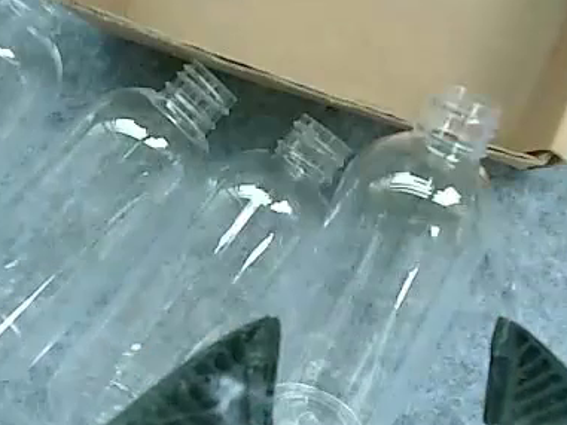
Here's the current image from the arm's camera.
The capless bottle @ 392,229 is less than 410 millimeters from camera, true? Answer: yes
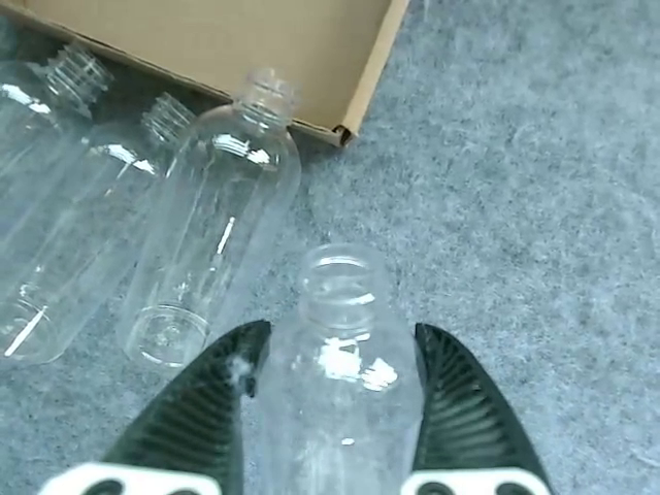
The spot at 529,204 is less than 300 millimeters from camera, true? Answer: yes
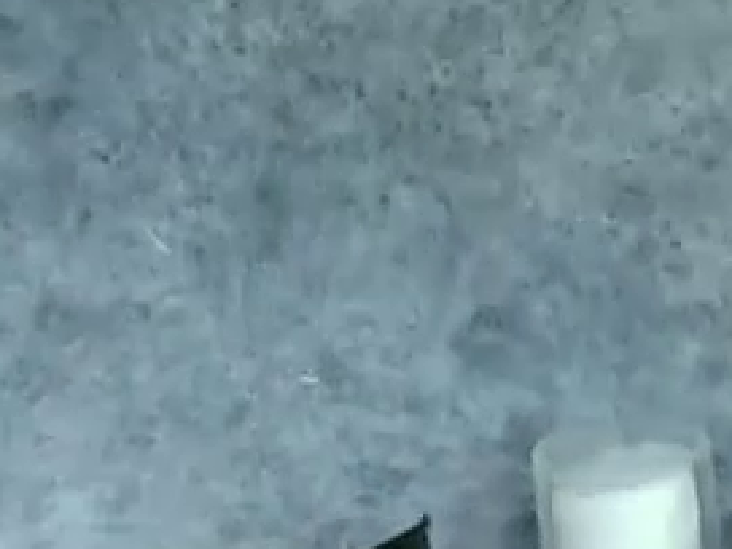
The spot at 294,305 is less than 200 millimeters from camera, true? Answer: yes
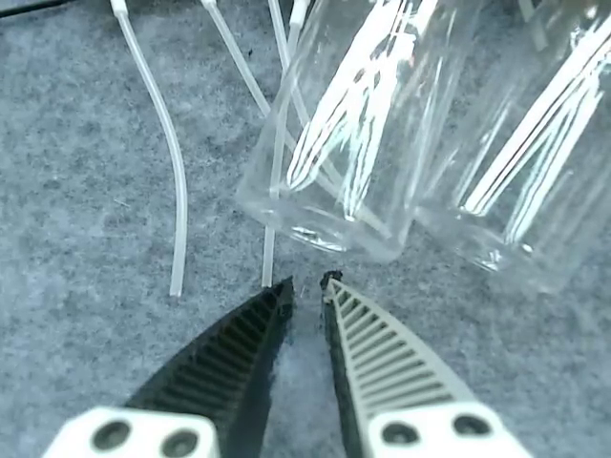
The spot at 441,223 is less than 300 millimeters from camera, true? Answer: yes
